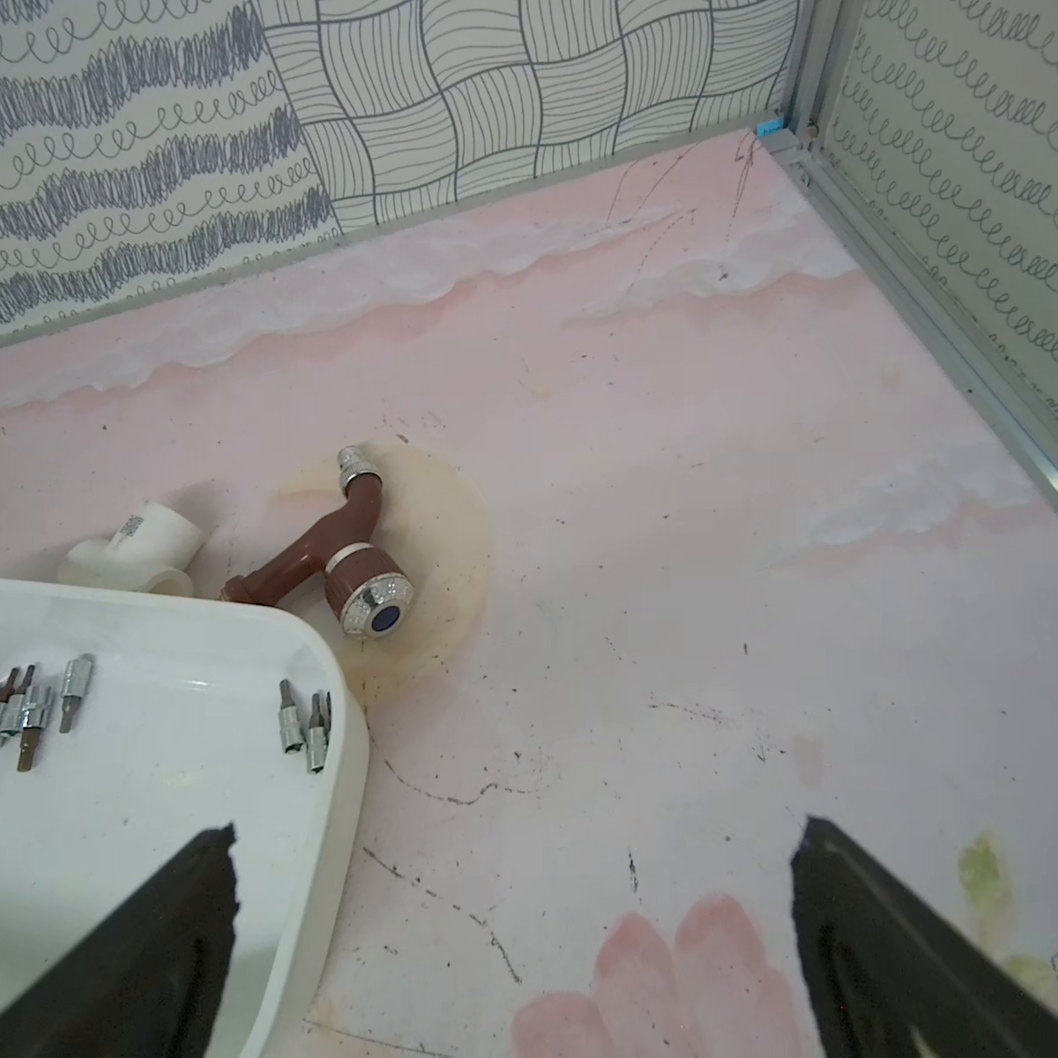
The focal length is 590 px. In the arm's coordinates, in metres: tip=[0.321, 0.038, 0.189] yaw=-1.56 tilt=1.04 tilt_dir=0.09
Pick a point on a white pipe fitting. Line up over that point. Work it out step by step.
White pipe fitting: at (137, 548)
Spot straight below the gripper: (567, 900)
Error right in the image ≈ -0.214 m
Error up in the image ≈ 0.142 m
Image right, in the arm's axes = (cos(yaw), sin(yaw)) = (cos(-1.56), sin(-1.56)) = (0.011, -1.000)
Image up, in the arm's axes = (-sin(yaw), cos(yaw)) = (1.000, 0.011)
Move = error right * image right + error up * image up = -0.214 * (0.011, -1.000) + 0.142 * (1.000, 0.011) = (0.140, 0.216) m
Target = tip + move = (0.321, 0.038) + (0.140, 0.216) = (0.461, 0.254) m
Distance to move = sqrt(0.140^2 + 0.216^2) = 0.257 m
Lined up to begin with (within 0.02 m)? 0.257 >= 0.02, so no
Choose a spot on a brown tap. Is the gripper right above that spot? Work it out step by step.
Brown tap: at (349, 557)
Spot straight below the gripper: (567, 900)
Error right in the image ≈ -0.099 m
Error up in the image ≈ 0.132 m
Image right, in the arm's axes = (cos(yaw), sin(yaw)) = (cos(-1.56), sin(-1.56)) = (0.011, -1.000)
Image up, in the arm's axes = (-sin(yaw), cos(yaw)) = (1.000, 0.011)
Move = error right * image right + error up * image up = -0.099 * (0.011, -1.000) + 0.132 * (1.000, 0.011) = (0.131, 0.100) m
Target = tip + move = (0.321, 0.038) + (0.131, 0.100) = (0.452, 0.138) m
Distance to move = sqrt(0.131^2 + 0.100^2) = 0.165 m
Lined up (within 0.02 m)? 0.165 >= 0.02, so no
